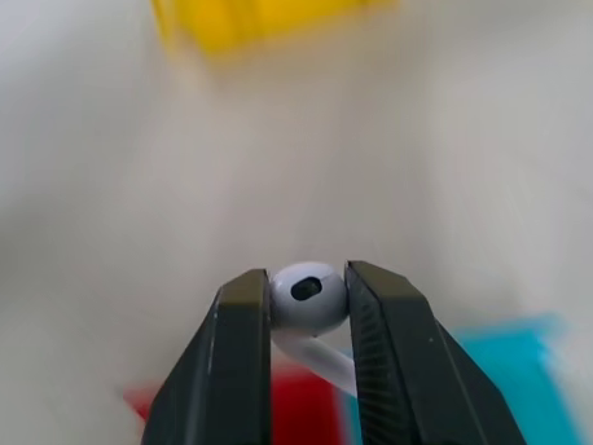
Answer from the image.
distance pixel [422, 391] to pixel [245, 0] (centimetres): 31.7
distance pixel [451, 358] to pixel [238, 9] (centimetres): 31.3
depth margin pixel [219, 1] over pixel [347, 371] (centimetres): 21.6
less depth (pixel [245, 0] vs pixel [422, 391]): pixel [422, 391]
